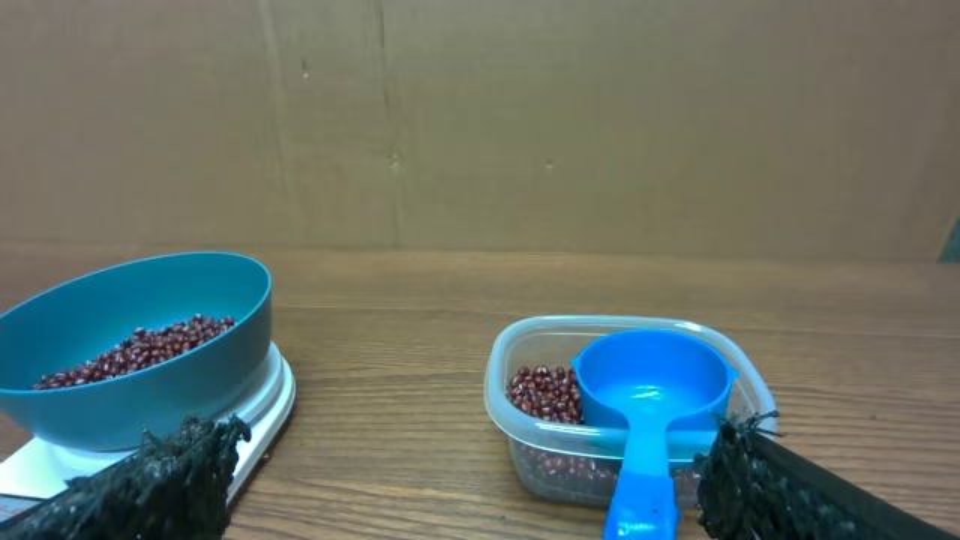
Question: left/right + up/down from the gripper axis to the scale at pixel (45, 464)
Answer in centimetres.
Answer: The in-plane displacement from the gripper axis to the scale at pixel (45, 464) amounts to 26.8 centimetres left and 16.5 centimetres down.

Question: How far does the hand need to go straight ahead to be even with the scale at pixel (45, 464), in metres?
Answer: The along-axis distance from the fingertips to the scale at pixel (45, 464) works out to 0.148 metres.

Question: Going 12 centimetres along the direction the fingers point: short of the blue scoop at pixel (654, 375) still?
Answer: yes

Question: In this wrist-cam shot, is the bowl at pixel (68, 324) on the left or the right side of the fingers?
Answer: Horizontally, the bowl at pixel (68, 324) is offset from the gripper to the left.

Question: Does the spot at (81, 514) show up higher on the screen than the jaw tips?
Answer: No.

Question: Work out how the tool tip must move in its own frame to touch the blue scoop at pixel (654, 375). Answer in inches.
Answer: The fingertips will meet the blue scoop at pixel (654, 375) after a gripper-frame move of 4.7 inches right, 5.1 inches down and 7.7 inches forward.

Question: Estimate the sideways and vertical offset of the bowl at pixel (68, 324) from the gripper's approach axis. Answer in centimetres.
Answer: The in-plane displacement from the gripper axis to the bowl at pixel (68, 324) amounts to 29.3 centimetres left and 10.9 centimetres down.

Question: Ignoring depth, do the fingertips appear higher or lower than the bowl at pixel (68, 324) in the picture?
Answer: The fingertips are lower in the picture.

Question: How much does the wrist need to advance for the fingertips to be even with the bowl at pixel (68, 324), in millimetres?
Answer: To be level with the bowl at pixel (68, 324), the gripper must still advance 222 millimetres.

